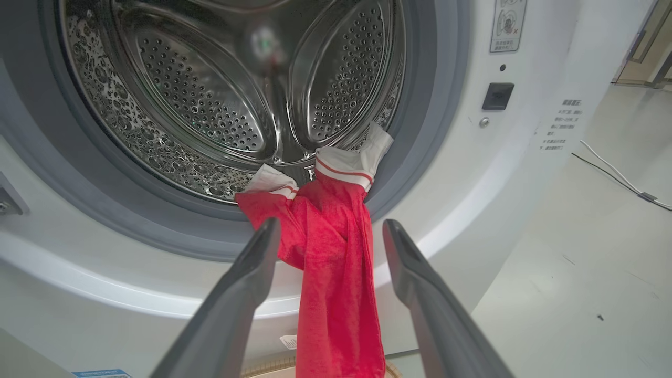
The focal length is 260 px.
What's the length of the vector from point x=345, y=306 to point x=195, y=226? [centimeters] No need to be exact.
16 cm or so.

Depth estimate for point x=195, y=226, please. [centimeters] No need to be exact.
Point x=195, y=226 sits about 24 cm away.

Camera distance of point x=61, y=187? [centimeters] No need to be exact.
It's 17 cm away.

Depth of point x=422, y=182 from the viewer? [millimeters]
The depth is 235 mm.

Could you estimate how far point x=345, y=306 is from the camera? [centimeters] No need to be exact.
Close to 25 cm.

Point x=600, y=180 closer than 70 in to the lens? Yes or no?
Yes.

